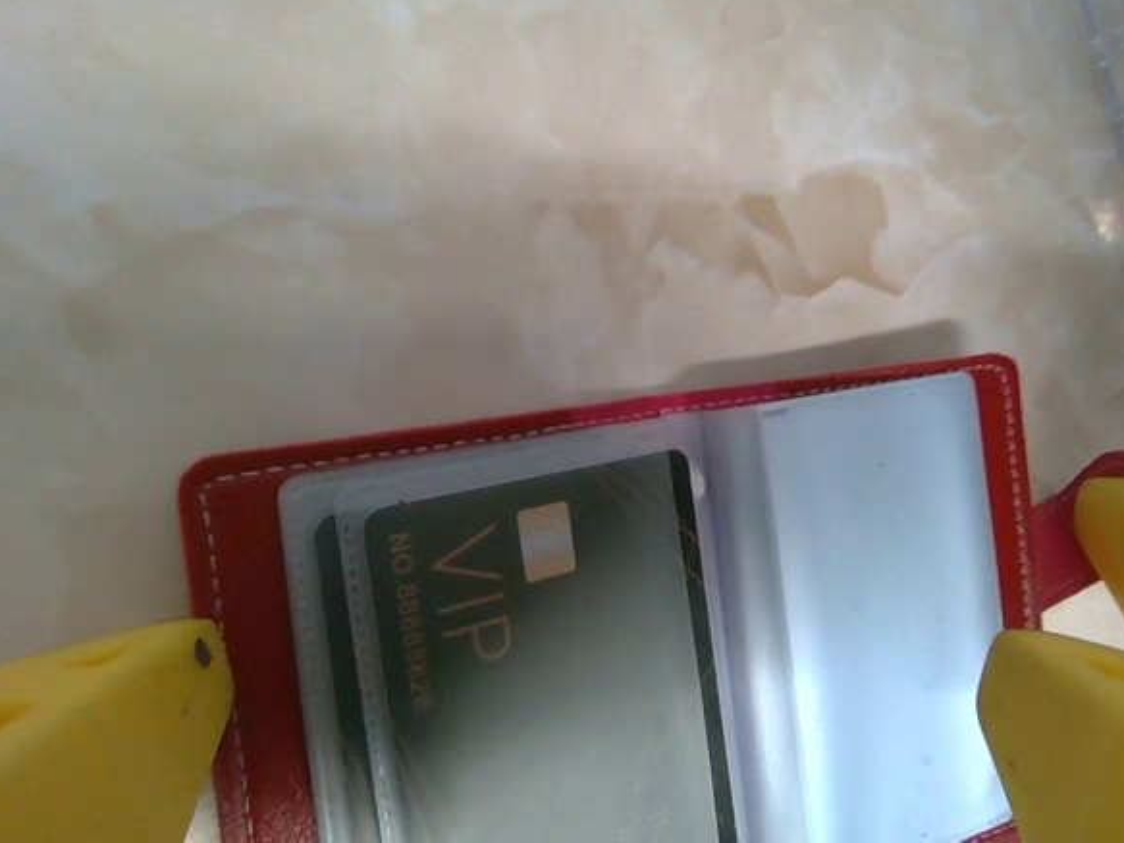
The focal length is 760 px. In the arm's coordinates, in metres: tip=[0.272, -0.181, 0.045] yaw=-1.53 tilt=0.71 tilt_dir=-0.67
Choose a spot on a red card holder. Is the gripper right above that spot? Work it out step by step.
Red card holder: at (228, 494)
Where the gripper would land: (543, 630)
Error right in the picture: about -0.041 m
Error up in the picture: about 0.020 m
Picture right, in the arm's axes = (cos(yaw), sin(yaw)) = (cos(-1.53), sin(-1.53)) = (0.041, -0.999)
Picture up, in the arm's axes = (-sin(yaw), cos(yaw)) = (0.999, 0.041)
Move = error right * picture right + error up * picture up = -0.041 * (0.041, -0.999) + 0.020 * (0.999, 0.041) = (0.018, 0.042) m
Target = tip + move = (0.272, -0.181) + (0.018, 0.042) = (0.290, -0.139) m
Distance to move = sqrt(0.018^2 + 0.042^2) = 0.046 m
Lined up (within 0.02 m)? 0.046 >= 0.02, so no
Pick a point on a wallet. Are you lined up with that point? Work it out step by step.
Wallet: at (702, 612)
Where the gripper would land: (543, 630)
Error right in the picture: about 0.029 m
Error up in the picture: about -0.001 m
Picture right, in the arm's axes = (cos(yaw), sin(yaw)) = (cos(-1.53), sin(-1.53)) = (0.041, -0.999)
Picture up, in the arm's axes = (-sin(yaw), cos(yaw)) = (0.999, 0.041)
Move = error right * picture right + error up * picture up = 0.029 * (0.041, -0.999) + (-0.001) * (0.999, 0.041) = (0.000, -0.029) m
Target = tip + move = (0.272, -0.181) + (0.000, -0.029) = (0.272, -0.210) m
Distance to move = sqrt(0.000^2 + (-0.029)^2) = 0.029 m
Lined up (within 0.02 m)? 0.029 >= 0.02, so no
